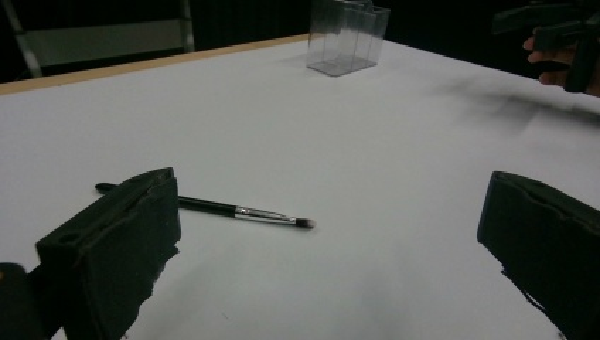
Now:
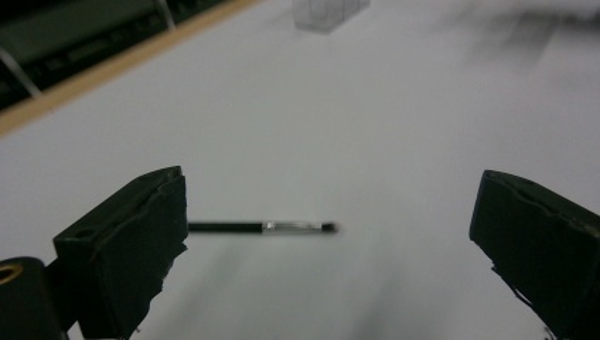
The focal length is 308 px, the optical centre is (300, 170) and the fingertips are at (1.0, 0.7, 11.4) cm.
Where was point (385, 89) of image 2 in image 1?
[382, 127]
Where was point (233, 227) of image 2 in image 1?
[205, 204]
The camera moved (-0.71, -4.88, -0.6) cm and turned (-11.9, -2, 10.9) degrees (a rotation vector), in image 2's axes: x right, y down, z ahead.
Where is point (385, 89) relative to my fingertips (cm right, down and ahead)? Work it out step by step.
Match in image 1: (382, 127)
Lens distortion: small
With the camera's turn undone = (382, 127) rotated by (11.9, 2, -10.9) degrees = (382, 41)
Shift in y = 41 - 89 = -48 px
Pixels from centre = 41 - 170 = -129 px
Depth = (focal length · move down - pixels from centre · move ahead) / shift = (308 · (-4.88) - (-129) · (-0.6)) / (-48) = (-1503.04 - 77.4) / (-48) = -1580.44 / (-48) = 32.9 cm
Right of the camera = (x - centre x) · depth / focal length = (385 - 300) · 32.9 / 308 = 9.1 cm
Down from the camera = (y - centre y) · depth / focal length = (89 - 170) · 32.9 / 308 = -8.7 cm
Offset = (right, down, depth) - fingertips = (9.1, -8.7, 32.9) - (1.0, 0.7, 11.4) = (8.1, -9.4, 21.5) cm
Between the fingers? no
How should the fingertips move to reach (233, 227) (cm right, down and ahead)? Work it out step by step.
Match in image 1: (205, 204)
Lens distortion: small
With the camera's turn undone = (205, 204) rotated by (11.9, 2, -10.9) degrees = (219, 156)
Shift in y = 156 - 227 = -71 px
Pixels from centre = 156 - 170 = -14 px
Depth = (focal length · move down - pixels from centre · move ahead) / shift = (308 · (-4.88) - (-14) · (-0.6)) / (-71) = (-1503.04 - 8.4) / (-71) = -1511.44 / (-71) = 21.3 cm
Right of the camera = (x - centre x) · depth / focal length = (233 - 300) · 21.3 / 308 = -4.6 cm
Down from the camera = (y - centre y) · depth / focal length = (227 - 170) · 21.3 / 308 = 3.9 cm
Offset = (right, down, depth) - fingertips = (-4.6, 3.9, 21.3) - (1.0, 0.7, 11.4) = (-5.6, 3.2, 9.9) cm
Between the fingers? no
